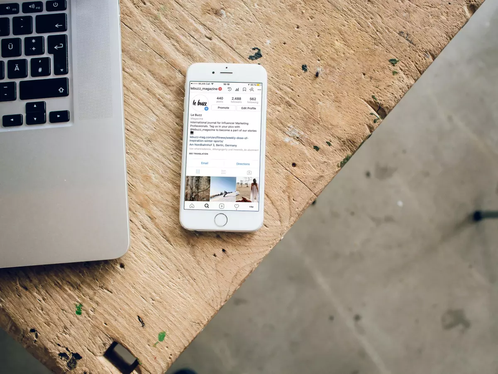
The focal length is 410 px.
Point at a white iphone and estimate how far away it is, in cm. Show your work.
Position in the image: (223, 147)
Edges: (220, 229), (226, 65)
Span in pixels = √((226 − 220)² + (229 − 65)²) = 164 px
Actual span ≈ 14.5 cm
Depth = focal length × actual span ÷ span in pixels = 410 × 14.5 ÷ 164 = 36.2 cm
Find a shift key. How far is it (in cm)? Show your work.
Position in the image: (44, 89)
Edges: (19, 90), (69, 86)
Span in pixels = √((69 − 19)² + (90 − 86)²) = 50 px
Actual span ≈ 3.9 cm
Depth = focal length × actual span ÷ span in pixels = 410 × 3.9 ÷ 50 = 32.0 cm
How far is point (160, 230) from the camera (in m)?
0.360
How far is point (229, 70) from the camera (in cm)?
36.6
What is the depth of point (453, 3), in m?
0.373
